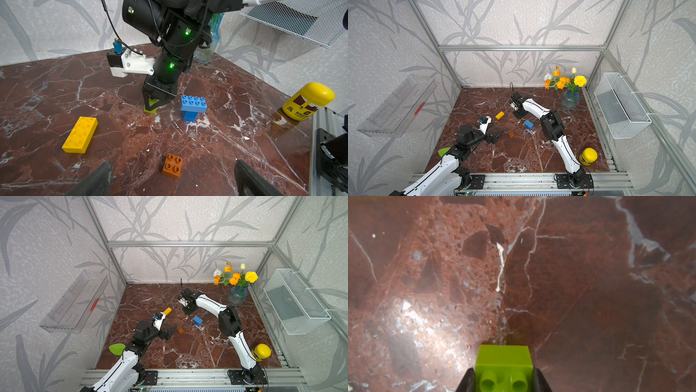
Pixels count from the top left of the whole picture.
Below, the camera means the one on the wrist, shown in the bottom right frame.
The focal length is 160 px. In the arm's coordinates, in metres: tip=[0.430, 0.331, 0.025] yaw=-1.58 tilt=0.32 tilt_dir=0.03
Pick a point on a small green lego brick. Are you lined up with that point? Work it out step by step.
Small green lego brick: pixel (504, 362)
Spot straight below the gripper: (503, 375)
Offset right in the image ≈ 0.001 m
Offset up in the image ≈ 0.012 m
Image right, in the arm's axes = (cos(yaw), sin(yaw)) = (cos(-1.58), sin(-1.58)) = (-0.009, -1.000)
Image up, in the arm's axes = (-sin(yaw), cos(yaw)) = (1.000, -0.009)
Move = offset right × image right + offset up × image up = 0.001 × (-0.009, -1.000) + 0.012 × (1.000, -0.009) = (0.012, -0.001) m
Target = tip + move = (0.430, 0.331) + (0.012, -0.001) = (0.442, 0.330) m
Length of the move = √(0.012² + (-0.001)²) = 0.012 m
Lined up (within 0.02 m)? 0.012 < 0.02, so yes
